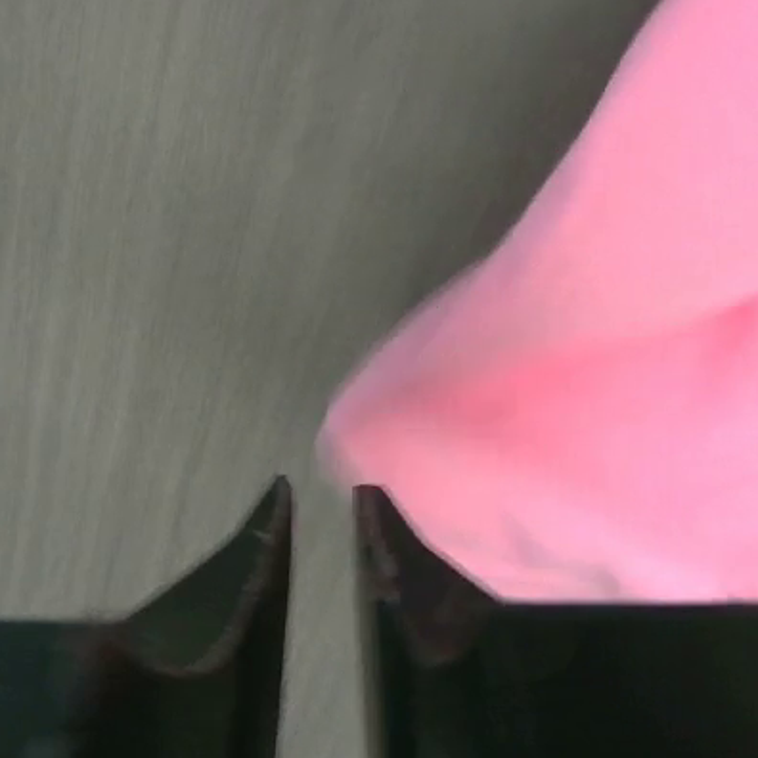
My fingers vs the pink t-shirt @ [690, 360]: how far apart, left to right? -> 0.096 metres to the right
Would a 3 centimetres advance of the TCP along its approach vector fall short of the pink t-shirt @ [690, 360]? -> yes
